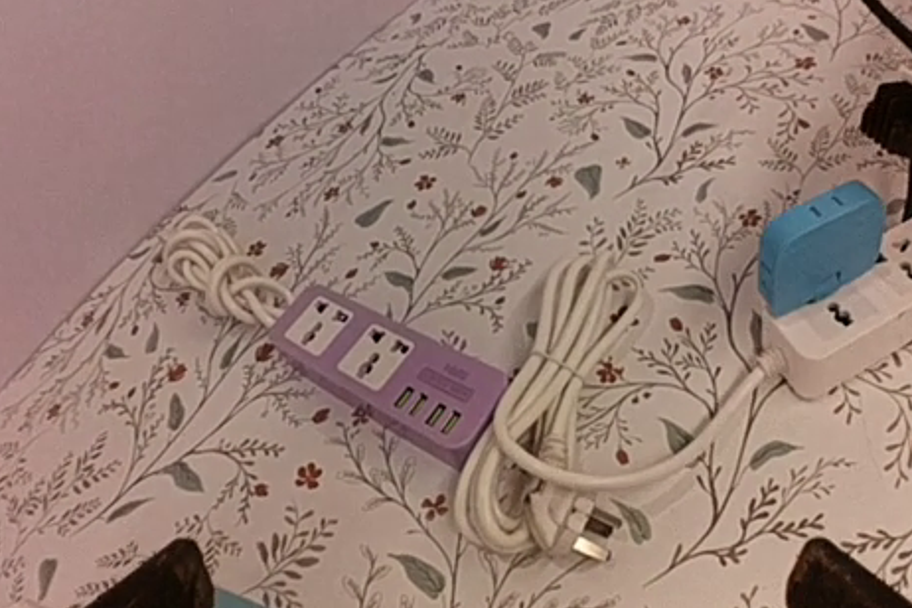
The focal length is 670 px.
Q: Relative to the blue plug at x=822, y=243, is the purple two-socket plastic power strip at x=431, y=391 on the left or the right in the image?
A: left
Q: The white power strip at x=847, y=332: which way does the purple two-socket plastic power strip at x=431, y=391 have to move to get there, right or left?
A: right
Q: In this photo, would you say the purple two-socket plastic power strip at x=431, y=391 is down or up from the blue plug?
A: down
